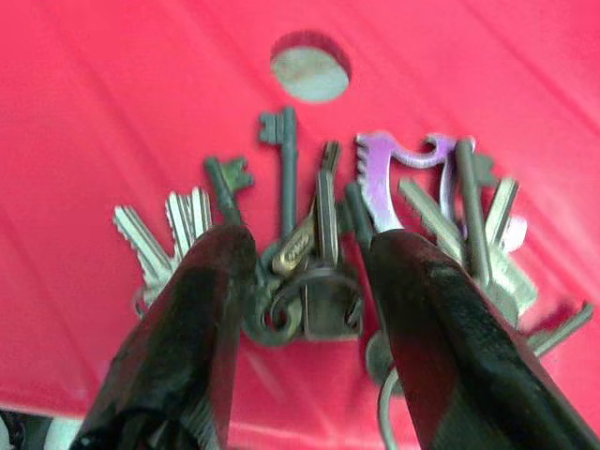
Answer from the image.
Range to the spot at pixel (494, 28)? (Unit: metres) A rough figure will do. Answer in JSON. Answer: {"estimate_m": 0.16}
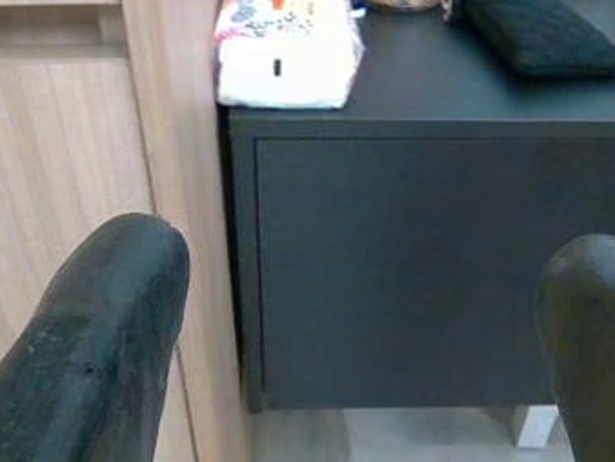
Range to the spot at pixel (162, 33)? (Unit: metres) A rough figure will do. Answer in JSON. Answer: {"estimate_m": 0.34}
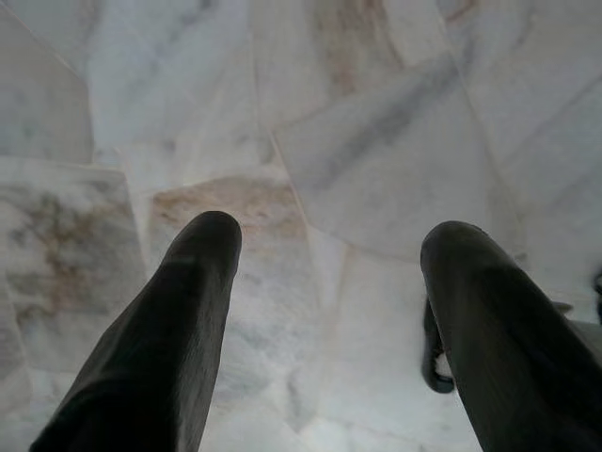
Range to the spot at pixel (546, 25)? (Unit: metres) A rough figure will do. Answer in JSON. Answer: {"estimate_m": 0.58}
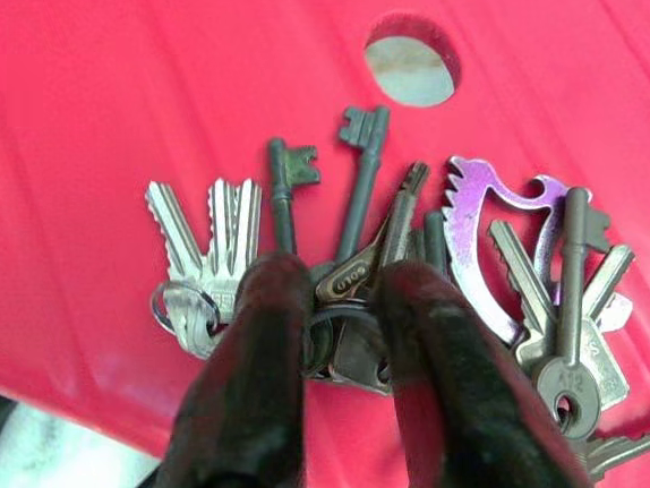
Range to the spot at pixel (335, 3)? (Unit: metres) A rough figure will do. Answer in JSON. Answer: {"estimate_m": 0.15}
